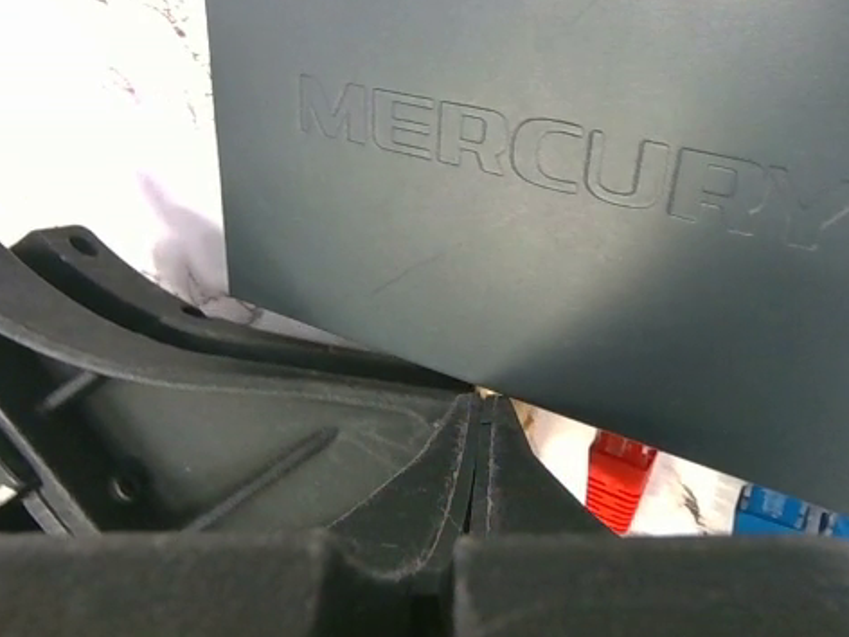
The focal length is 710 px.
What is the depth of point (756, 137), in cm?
10.3
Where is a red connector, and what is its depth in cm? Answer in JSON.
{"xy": [619, 459], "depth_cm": 14.8}
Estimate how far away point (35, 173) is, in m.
0.233
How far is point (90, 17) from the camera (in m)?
0.194
